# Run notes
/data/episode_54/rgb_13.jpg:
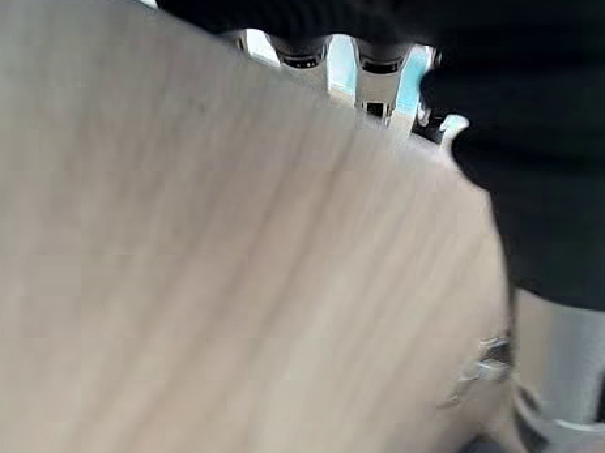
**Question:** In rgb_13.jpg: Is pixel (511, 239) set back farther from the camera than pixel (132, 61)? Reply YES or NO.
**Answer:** NO

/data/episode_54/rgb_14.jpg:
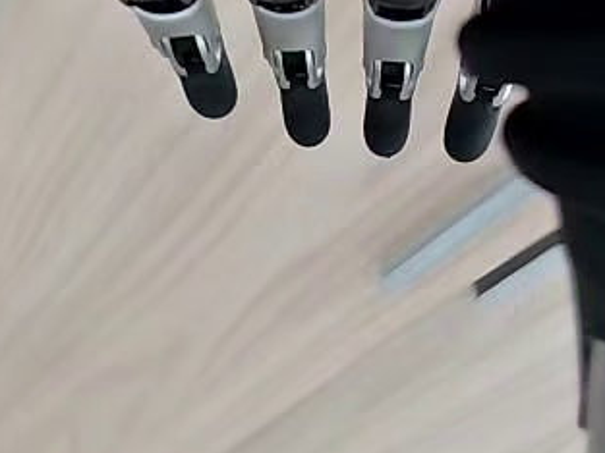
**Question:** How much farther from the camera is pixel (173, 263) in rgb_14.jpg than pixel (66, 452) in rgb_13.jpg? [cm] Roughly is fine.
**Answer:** 21 cm

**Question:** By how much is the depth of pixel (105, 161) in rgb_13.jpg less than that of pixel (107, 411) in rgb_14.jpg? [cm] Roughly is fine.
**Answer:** 32 cm

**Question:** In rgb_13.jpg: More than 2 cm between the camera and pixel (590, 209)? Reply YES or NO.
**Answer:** YES

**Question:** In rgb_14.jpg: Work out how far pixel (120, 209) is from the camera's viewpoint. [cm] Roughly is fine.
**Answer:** 32 cm

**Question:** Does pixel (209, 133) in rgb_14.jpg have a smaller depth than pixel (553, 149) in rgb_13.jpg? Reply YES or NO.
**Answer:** NO

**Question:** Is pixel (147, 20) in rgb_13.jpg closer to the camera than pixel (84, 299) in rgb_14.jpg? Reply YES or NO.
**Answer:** YES

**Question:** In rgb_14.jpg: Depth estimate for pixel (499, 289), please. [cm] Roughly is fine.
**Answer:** 31 cm

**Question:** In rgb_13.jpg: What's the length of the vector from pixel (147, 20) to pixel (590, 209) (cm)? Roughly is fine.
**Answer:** 9 cm

